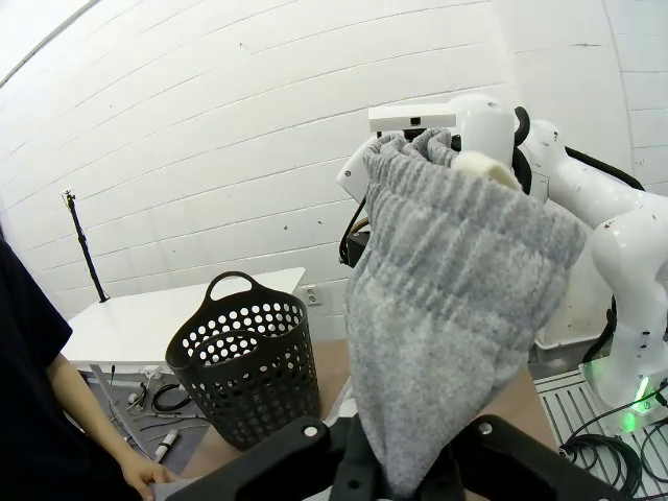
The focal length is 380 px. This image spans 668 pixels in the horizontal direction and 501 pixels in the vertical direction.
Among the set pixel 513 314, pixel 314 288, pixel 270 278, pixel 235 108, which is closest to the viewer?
pixel 513 314

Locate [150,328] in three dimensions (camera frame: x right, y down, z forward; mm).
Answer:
(-600, 241, 1129)

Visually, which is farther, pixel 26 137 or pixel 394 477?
pixel 26 137

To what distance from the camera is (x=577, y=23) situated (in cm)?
117.2

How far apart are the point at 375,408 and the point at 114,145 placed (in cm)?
209.0

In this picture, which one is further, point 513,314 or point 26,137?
point 26,137

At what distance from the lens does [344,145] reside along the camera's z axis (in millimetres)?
1566

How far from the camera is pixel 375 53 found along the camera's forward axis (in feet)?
4.667

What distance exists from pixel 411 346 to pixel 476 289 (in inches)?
0.75

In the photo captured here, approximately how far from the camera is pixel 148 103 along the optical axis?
1609mm

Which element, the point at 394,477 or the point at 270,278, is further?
the point at 270,278

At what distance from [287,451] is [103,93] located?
2146mm

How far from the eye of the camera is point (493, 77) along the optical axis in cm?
137.6

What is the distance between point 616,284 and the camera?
0.459 metres

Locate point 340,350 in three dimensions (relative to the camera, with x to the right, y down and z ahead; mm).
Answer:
(17, 207, 804)

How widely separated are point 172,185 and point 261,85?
660mm

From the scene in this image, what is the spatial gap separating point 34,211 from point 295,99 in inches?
74.42

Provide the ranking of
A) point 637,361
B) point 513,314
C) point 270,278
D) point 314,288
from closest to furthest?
point 513,314
point 637,361
point 270,278
point 314,288

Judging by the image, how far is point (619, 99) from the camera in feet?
4.104

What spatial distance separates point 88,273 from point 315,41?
187.7 centimetres

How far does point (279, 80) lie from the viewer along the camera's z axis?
151.3cm

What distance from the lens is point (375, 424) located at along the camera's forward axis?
8.6 cm

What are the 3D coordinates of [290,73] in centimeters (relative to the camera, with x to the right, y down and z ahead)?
(-18.2, -78.3, 149.5)
